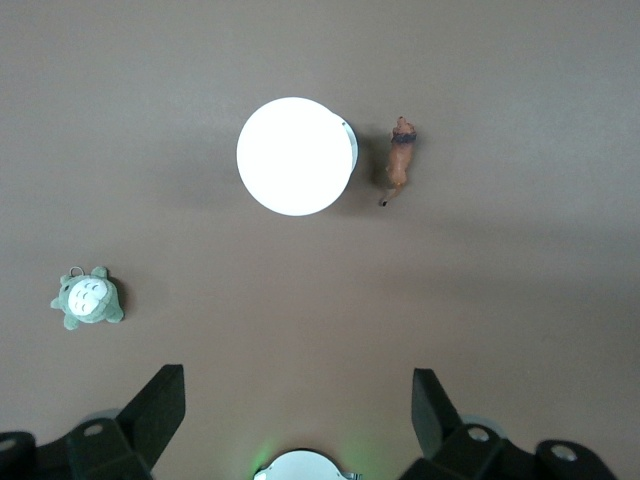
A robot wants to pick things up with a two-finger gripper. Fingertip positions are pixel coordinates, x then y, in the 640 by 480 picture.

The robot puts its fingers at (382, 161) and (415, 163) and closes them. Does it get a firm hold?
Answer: Yes

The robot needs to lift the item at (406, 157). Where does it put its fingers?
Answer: [[376, 147], [425, 156]]

